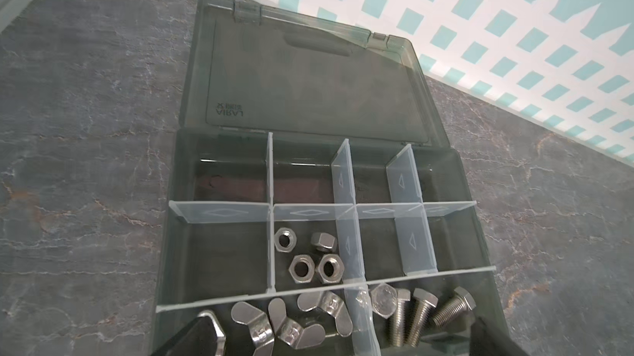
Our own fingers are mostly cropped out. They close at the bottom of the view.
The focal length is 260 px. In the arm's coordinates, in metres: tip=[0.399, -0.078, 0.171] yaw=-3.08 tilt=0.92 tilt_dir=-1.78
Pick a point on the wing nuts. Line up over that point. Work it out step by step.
Wing nuts: at (284, 323)
Where the gripper would land: (281, 320)
Error right in the picture ≈ 0.004 m
Error up in the picture ≈ -0.002 m
Picture right, in the arm's axes = (cos(yaw), sin(yaw)) = (cos(-3.08), sin(-3.08)) = (-0.998, -0.062)
Picture up, in the arm's axes = (-sin(yaw), cos(yaw)) = (0.062, -0.998)
Move = error right × picture right + error up × picture up = 0.004 × (-0.998, -0.062) + (-0.002) × (0.062, -0.998) = (-0.004, 0.002) m
New position = tip + move = (0.399, -0.078) + (-0.004, 0.002) = (0.395, -0.076) m
Distance to move = √((-0.004)² + 0.002²) = 0.004 m
Lined up before moving (within 0.02 m)? 0.004 < 0.02, so yes
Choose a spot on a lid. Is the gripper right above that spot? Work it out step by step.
Lid: at (304, 76)
Where the gripper would land: (281, 320)
Error right in the picture ≈ 0.010 m
Error up in the picture ≈ 0.265 m
Picture right, in the arm's axes = (cos(yaw), sin(yaw)) = (cos(-3.08), sin(-3.08)) = (-0.998, -0.062)
Picture up, in the arm's axes = (-sin(yaw), cos(yaw)) = (0.062, -0.998)
Move = error right × picture right + error up × picture up = 0.010 × (-0.998, -0.062) + 0.265 × (0.062, -0.998) = (0.006, -0.265) m
New position = tip + move = (0.399, -0.078) + (0.006, -0.265) = (0.405, -0.343) m
Distance to move = √(0.006² + (-0.265)²) = 0.265 m
Lined up (within 0.02 m)? 0.265 ≥ 0.02, so no
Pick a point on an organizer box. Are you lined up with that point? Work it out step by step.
Organizer box: at (479, 243)
Where the gripper would land: (281, 320)
Error right in the picture ≈ 0.200 m
Error up in the picture ≈ 0.066 m
Picture right, in the arm's axes = (cos(yaw), sin(yaw)) = (cos(-3.08), sin(-3.08)) = (-0.998, -0.062)
Picture up, in the arm's axes = (-sin(yaw), cos(yaw)) = (0.062, -0.998)
Move = error right × picture right + error up × picture up = 0.200 × (-0.998, -0.062) + 0.066 × (0.062, -0.998) = (-0.196, -0.078) m
New position = tip + move = (0.399, -0.078) + (-0.196, -0.078) = (0.203, -0.156) m
Distance to move = √((-0.196)² + (-0.078)²) = 0.211 m
Lined up (within 0.02 m)? 0.211 ≥ 0.02, so no
